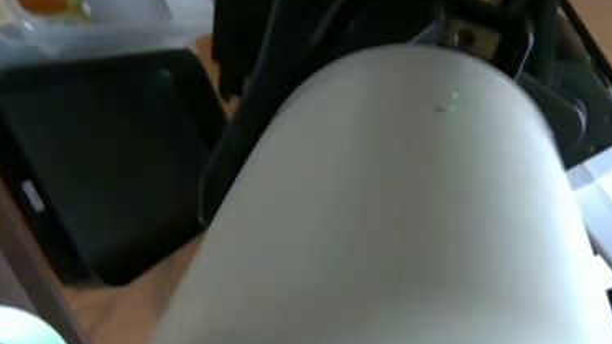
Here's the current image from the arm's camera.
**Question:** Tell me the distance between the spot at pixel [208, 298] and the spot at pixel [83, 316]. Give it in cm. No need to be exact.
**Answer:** 44 centimetres.

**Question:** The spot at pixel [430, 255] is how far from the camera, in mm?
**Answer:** 62 millimetres.

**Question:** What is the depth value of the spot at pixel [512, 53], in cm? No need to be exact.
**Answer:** 16 centimetres.

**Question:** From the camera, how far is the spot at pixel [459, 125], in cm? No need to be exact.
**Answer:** 9 centimetres.

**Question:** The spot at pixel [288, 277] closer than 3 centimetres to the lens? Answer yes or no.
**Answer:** No.

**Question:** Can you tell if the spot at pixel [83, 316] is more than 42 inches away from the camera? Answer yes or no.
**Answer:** No.

